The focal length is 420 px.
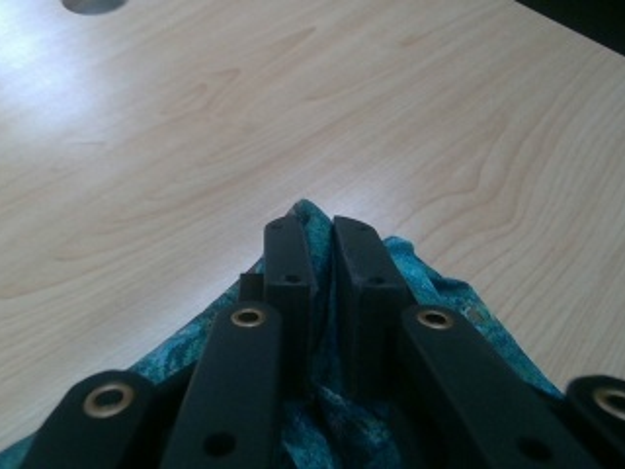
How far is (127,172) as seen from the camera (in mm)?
220

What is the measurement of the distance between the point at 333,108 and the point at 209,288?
0.451 feet

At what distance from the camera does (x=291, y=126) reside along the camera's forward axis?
251 mm

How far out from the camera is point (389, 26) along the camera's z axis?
31.3 cm

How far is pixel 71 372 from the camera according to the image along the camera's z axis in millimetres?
166

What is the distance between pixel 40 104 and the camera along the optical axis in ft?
0.784

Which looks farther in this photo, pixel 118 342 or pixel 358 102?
pixel 358 102

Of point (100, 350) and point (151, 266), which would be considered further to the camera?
point (151, 266)

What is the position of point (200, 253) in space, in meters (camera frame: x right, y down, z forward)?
(-0.055, 0.009, 0.201)

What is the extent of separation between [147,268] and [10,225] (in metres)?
0.075

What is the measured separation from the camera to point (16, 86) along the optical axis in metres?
0.244

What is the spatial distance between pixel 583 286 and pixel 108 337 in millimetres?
224

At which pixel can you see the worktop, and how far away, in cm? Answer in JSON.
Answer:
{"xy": [106, 165], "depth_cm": 22.1}

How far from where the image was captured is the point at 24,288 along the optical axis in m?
0.181

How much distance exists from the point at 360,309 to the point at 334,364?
19 millimetres

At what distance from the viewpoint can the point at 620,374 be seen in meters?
0.195

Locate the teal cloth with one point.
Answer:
(438, 298)

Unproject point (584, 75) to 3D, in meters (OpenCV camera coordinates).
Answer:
(0.186, -0.109, 0.305)
